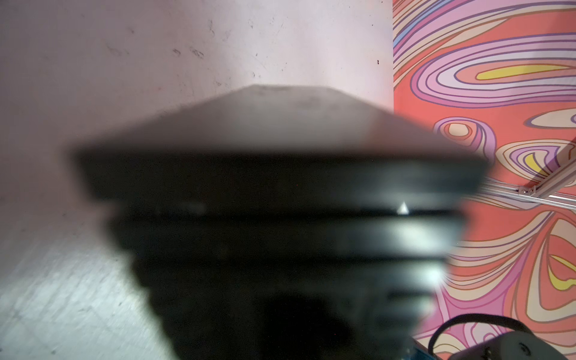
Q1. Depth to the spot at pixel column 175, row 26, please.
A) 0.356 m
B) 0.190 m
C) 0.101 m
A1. C

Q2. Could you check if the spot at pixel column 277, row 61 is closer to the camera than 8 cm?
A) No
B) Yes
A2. A

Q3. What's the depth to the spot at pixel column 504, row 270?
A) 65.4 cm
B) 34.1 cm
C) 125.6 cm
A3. A

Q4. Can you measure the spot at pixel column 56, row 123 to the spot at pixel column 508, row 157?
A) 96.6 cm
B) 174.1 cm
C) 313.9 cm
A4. A

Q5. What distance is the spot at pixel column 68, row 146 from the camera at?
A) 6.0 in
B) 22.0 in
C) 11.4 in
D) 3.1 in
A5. D

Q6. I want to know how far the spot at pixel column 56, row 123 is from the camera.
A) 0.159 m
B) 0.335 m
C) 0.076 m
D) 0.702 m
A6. C

